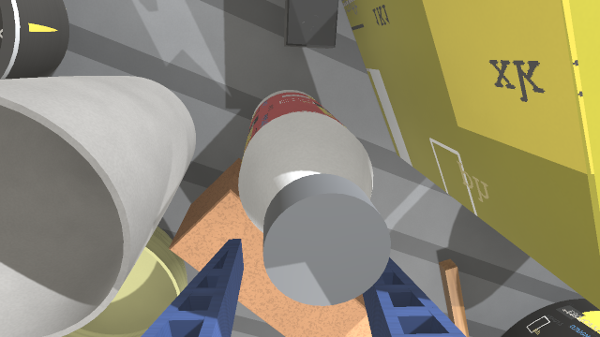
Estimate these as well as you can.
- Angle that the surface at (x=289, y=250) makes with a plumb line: 90 degrees
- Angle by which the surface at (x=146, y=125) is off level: 88 degrees
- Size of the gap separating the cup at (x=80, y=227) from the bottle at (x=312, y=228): 29 millimeters
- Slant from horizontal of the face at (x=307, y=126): 69 degrees
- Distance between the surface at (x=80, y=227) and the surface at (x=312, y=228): 140 millimeters
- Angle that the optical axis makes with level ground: 71 degrees
